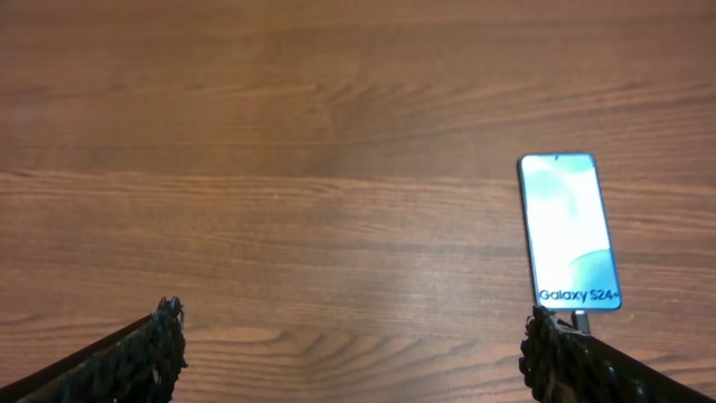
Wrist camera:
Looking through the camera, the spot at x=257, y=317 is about 36.3 centimeters away.
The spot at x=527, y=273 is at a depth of 35.4 centimeters.
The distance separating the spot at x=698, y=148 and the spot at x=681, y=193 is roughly 5.7 centimeters.
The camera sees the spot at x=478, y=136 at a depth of 40.3 centimeters.
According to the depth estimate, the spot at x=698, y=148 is 37.7 centimeters from the camera.
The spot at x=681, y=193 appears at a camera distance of 36.5 centimeters.
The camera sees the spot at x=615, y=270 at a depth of 34.0 centimeters.
